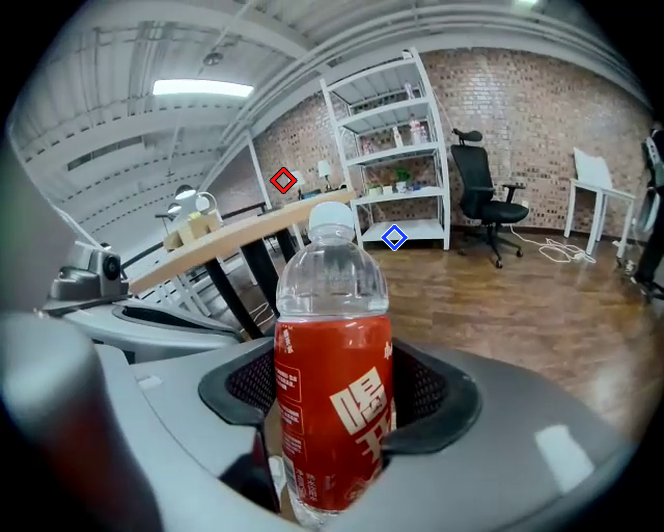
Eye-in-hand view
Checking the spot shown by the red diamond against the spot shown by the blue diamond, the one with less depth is the spot shown by the blue diamond.
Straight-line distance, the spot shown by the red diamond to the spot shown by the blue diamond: 2.4 metres.
